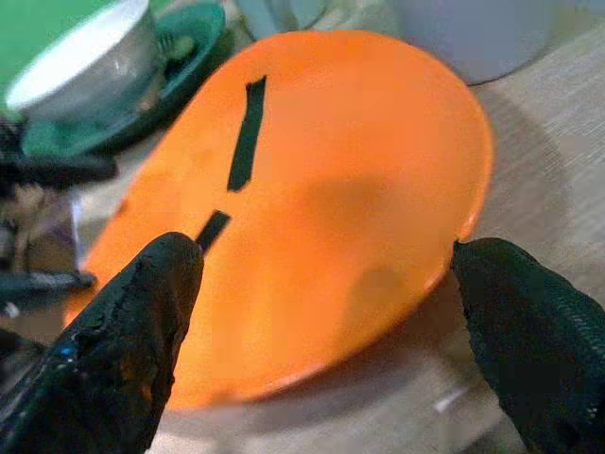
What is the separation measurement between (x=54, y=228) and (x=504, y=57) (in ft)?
1.064

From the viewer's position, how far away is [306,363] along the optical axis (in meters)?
0.125

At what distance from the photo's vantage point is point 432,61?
16.5cm

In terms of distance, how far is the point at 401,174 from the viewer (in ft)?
0.511

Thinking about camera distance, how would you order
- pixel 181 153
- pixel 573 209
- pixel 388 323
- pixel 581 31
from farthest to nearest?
1. pixel 181 153
2. pixel 581 31
3. pixel 573 209
4. pixel 388 323

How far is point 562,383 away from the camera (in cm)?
6.2

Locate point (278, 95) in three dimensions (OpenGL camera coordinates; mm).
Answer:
(-15, 79, -235)

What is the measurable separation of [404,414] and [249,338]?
0.067m

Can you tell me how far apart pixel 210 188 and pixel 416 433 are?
0.168 m

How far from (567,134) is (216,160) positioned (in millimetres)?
184

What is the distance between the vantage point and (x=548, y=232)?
14.2cm

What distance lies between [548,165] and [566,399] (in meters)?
0.125

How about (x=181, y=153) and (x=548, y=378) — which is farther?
(x=181, y=153)

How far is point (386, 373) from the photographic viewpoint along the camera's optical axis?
13.5 centimetres

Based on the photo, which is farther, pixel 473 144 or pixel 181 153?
pixel 181 153

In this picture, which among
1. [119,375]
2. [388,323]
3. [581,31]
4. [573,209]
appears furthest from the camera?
[581,31]

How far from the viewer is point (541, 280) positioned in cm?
7.3

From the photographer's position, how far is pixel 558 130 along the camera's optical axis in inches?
6.52

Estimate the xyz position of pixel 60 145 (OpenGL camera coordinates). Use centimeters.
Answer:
(-21.5, 7.0, -34.0)

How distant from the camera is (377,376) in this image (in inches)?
5.33

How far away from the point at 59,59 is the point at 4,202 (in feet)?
0.736

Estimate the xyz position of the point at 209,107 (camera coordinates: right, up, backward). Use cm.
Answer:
(-6.3, 7.8, -25.8)

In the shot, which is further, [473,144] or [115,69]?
[115,69]
